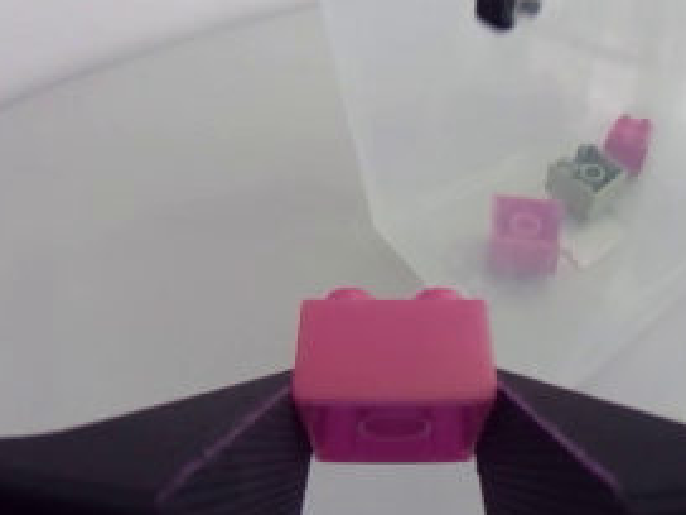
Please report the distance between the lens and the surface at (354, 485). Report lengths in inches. 7.9 inches
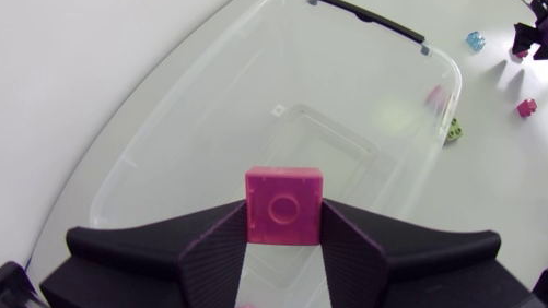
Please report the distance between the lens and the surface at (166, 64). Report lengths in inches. 16.9 inches
